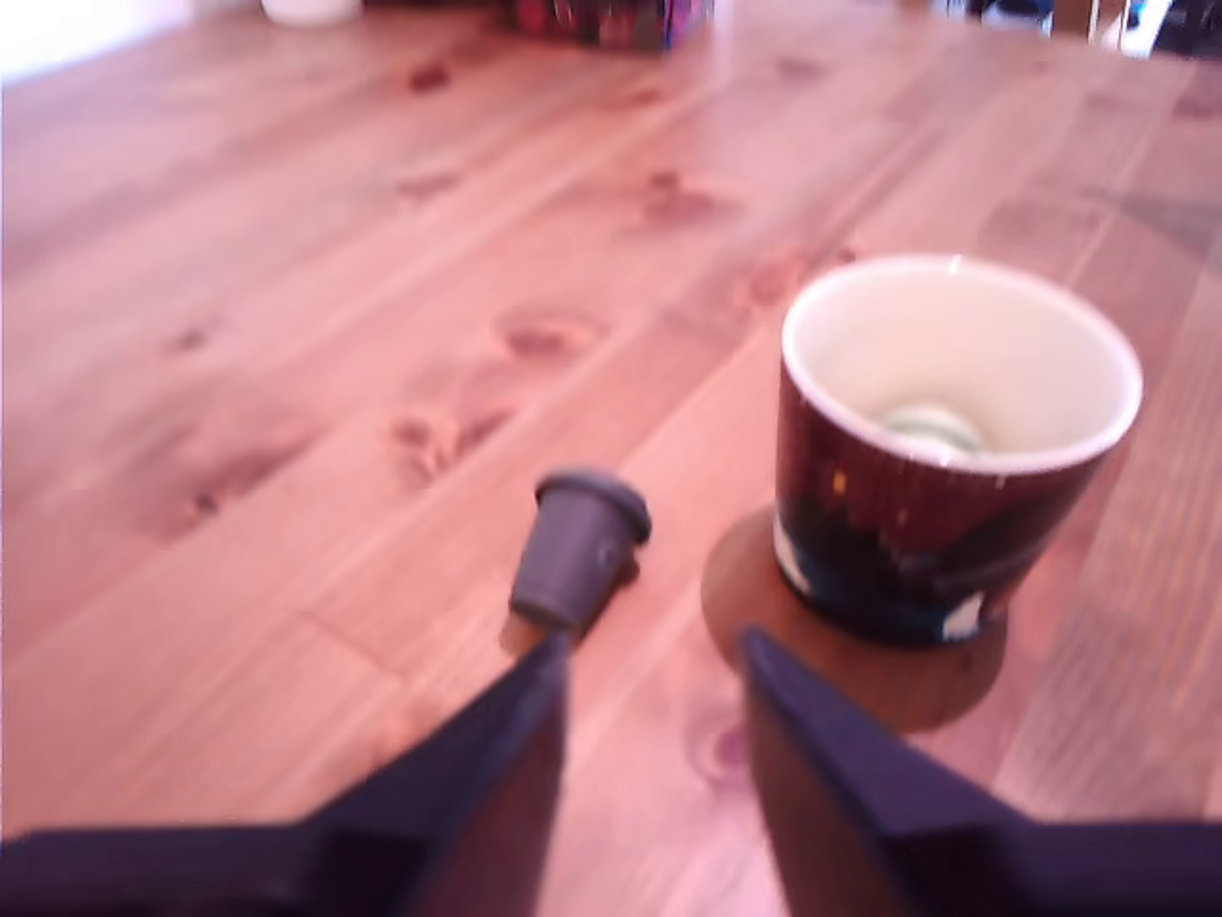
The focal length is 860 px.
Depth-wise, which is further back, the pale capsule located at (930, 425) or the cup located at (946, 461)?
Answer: The pale capsule is the more distant one.
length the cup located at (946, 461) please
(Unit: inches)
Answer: Somewhere around 4.1 in.
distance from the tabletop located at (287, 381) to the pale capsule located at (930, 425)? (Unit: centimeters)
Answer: ~22.9 cm
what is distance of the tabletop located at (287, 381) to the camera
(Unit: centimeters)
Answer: The depth is 32.6 cm.
